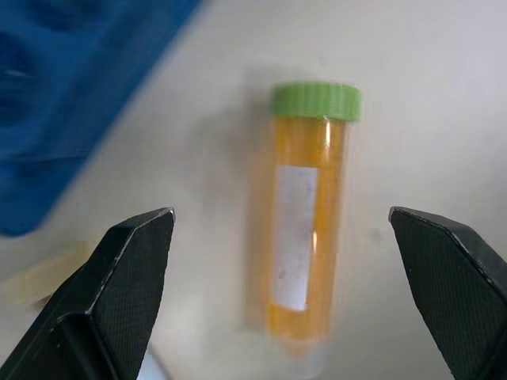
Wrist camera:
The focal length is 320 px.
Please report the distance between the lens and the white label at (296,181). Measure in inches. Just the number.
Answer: 4.7
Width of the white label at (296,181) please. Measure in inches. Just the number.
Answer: 0.6
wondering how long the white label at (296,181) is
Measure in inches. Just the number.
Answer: 2.3
